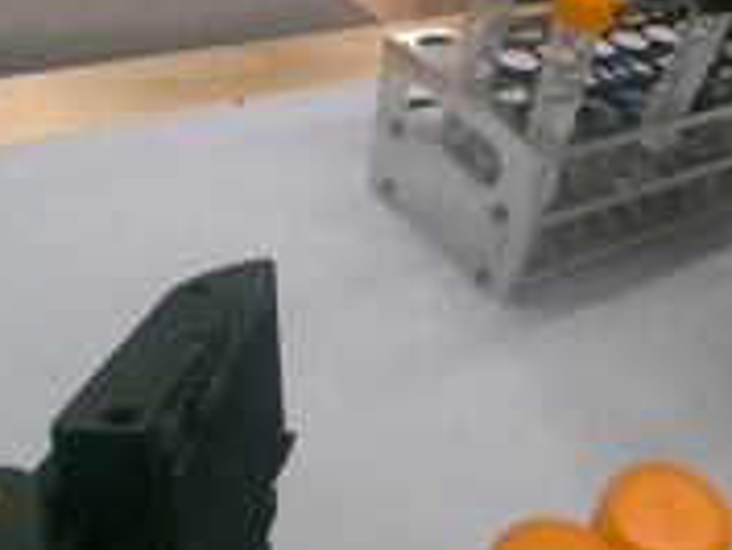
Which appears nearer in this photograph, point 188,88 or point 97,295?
point 97,295

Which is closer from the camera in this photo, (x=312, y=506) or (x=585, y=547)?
(x=585, y=547)

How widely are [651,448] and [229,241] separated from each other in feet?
0.62

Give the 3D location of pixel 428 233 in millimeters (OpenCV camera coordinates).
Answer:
(28, -18, 394)

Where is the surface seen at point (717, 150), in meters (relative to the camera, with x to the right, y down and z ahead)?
(0.158, -0.056, 0.391)

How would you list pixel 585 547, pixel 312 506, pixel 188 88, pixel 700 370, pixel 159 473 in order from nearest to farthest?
pixel 159 473 < pixel 585 547 < pixel 312 506 < pixel 700 370 < pixel 188 88

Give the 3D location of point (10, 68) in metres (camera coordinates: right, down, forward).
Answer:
(-0.719, -0.420, 1.931)

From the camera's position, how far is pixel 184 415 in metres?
0.08

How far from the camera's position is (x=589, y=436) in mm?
312

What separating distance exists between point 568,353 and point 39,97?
31.9 cm

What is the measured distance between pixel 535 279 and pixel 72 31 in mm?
1963

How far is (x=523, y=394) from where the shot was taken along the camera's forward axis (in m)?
0.33

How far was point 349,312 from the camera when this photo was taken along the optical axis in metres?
0.35

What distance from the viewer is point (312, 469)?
28.9 centimetres

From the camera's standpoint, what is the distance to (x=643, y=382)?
0.34 meters

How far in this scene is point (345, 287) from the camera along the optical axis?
0.36 metres

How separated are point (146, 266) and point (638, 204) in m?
0.21

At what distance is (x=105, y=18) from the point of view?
2.18 m

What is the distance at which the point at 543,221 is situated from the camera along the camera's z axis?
34.3cm

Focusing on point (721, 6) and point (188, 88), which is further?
point (188, 88)

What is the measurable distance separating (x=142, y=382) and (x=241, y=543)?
0.02 meters

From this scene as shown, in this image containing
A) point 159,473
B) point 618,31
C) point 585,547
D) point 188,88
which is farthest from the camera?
point 188,88

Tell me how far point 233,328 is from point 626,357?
0.28 m
